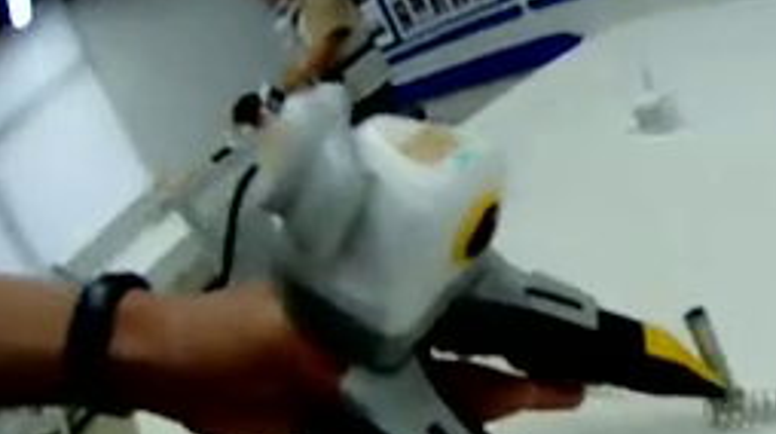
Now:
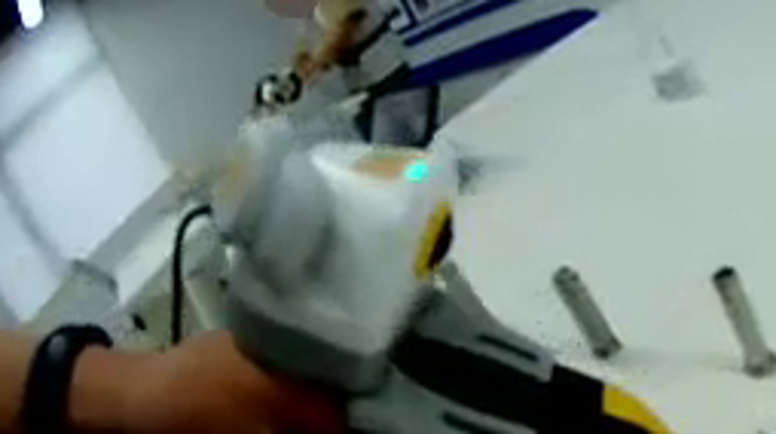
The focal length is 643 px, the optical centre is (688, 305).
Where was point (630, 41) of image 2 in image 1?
[613, 68]
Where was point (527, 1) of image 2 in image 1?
[510, 23]
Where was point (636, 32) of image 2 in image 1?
[619, 59]
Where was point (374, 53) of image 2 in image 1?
[357, 70]
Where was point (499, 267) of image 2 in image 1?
hidden
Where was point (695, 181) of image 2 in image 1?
[679, 210]
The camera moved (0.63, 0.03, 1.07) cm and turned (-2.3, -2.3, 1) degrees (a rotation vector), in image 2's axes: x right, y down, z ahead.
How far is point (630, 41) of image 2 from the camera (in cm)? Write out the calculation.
In image 1: (613, 68)
Lens distortion: too large to triangulate
Depth by eye ≈ 92.1 cm
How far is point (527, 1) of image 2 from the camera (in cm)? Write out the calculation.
In image 1: (510, 23)
Lens distortion: too large to triangulate
Depth by eye ≈ 292.3 cm
